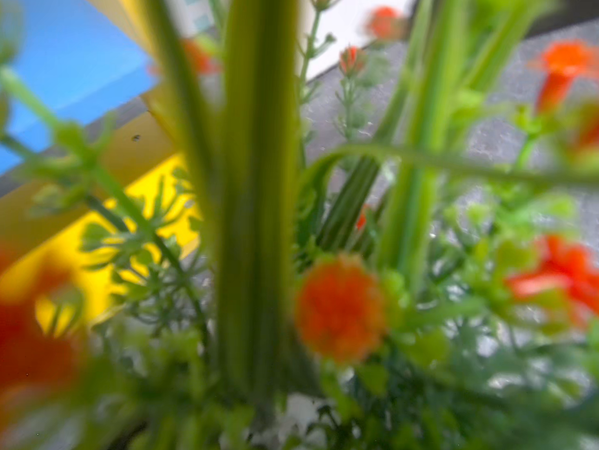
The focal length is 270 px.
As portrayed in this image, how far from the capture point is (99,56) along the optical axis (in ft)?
0.483

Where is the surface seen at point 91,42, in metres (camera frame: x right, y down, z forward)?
(-0.119, -0.098, 0.156)

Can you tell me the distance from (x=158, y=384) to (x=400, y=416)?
4.5 cm

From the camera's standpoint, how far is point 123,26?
0.155 meters

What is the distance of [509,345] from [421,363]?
0.061 ft

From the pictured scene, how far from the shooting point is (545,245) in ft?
0.176

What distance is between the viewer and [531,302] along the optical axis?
0.049 meters

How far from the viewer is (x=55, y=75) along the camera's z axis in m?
0.143

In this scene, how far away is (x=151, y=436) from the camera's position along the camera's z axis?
0.068 m

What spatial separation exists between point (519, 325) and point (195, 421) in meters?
0.076

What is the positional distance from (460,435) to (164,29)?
0.289 ft

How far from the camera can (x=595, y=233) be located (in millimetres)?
211

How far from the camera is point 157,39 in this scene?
1.44 inches

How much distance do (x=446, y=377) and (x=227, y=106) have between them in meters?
0.053

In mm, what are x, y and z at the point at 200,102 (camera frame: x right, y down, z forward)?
(-14, -16, 38)

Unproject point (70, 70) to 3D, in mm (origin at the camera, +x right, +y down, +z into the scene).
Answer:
(-120, -76, 144)

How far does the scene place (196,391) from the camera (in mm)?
74
